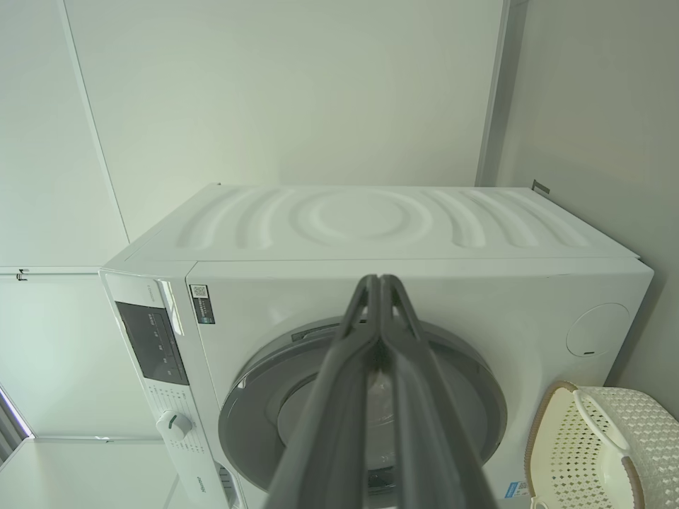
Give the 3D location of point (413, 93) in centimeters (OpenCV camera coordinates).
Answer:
(19.3, -42.0, 89.9)

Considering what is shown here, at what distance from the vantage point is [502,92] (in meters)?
0.903

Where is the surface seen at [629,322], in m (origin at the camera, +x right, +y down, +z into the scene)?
(0.432, 0.102, 0.486)

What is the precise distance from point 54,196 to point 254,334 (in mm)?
876

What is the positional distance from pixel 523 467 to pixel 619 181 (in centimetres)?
53.4

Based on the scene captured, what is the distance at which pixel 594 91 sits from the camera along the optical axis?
573mm

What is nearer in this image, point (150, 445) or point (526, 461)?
point (526, 461)

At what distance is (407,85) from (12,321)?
4.624 ft

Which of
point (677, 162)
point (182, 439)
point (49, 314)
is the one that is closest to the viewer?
point (677, 162)

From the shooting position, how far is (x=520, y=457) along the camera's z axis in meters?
0.618

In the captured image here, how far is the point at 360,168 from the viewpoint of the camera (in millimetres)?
986

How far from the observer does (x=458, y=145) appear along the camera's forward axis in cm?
97.2

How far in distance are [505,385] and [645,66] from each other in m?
0.526

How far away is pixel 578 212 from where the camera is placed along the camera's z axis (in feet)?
2.027

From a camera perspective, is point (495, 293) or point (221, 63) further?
point (221, 63)

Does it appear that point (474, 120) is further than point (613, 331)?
Yes

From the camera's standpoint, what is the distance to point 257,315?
0.449 meters

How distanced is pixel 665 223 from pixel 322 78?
0.762 metres

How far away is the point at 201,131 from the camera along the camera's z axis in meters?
0.917

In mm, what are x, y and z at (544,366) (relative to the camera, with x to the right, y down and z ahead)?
(318, 175, 521)

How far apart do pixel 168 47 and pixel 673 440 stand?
115.7cm

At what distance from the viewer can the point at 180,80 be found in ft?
2.818

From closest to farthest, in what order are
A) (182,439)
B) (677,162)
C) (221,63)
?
(677,162), (182,439), (221,63)
